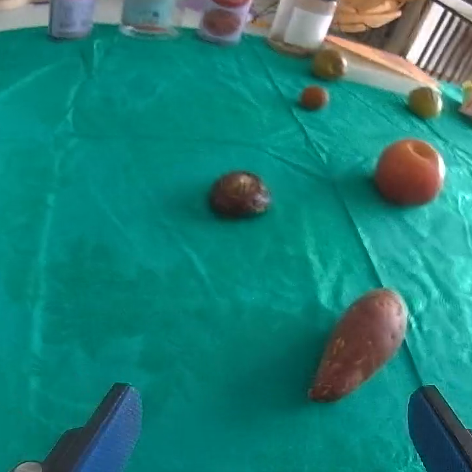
width across the dark wrinkled fruit (cm): 4.4
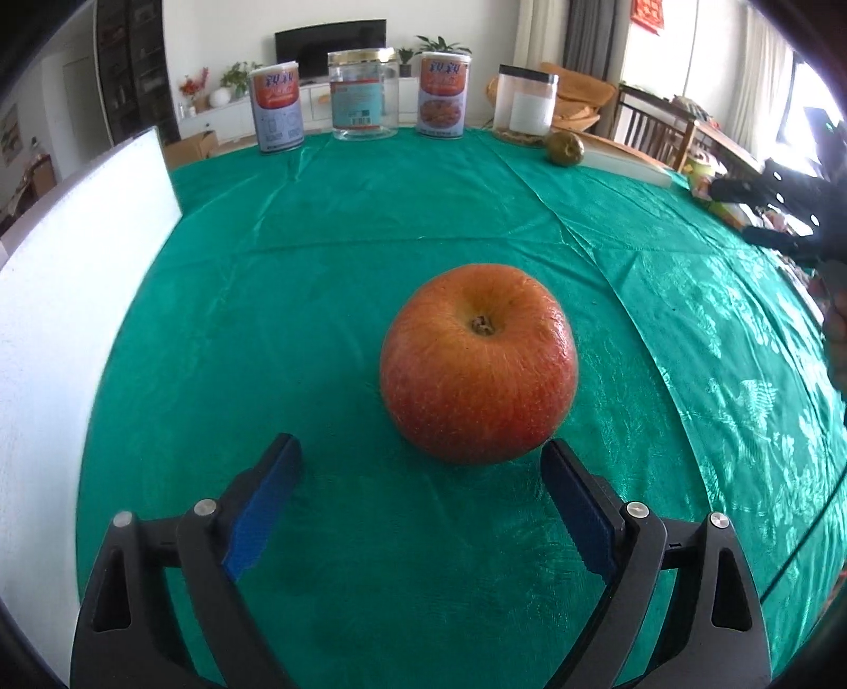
width across the red apple (cm): 5.8
